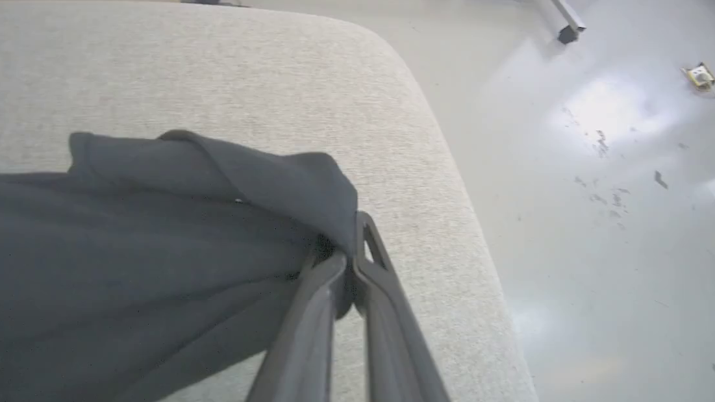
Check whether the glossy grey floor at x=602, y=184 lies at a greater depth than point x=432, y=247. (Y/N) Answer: Y.
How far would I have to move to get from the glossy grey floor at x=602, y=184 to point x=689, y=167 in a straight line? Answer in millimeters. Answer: Roughly 417 millimeters.
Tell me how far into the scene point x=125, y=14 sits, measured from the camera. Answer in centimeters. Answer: Maybe 22.4 centimeters.
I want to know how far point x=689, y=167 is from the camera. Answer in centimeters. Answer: 98.2 centimeters, roughly.
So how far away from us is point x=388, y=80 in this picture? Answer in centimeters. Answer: About 29.3 centimeters.
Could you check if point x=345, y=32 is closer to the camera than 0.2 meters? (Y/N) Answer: N.
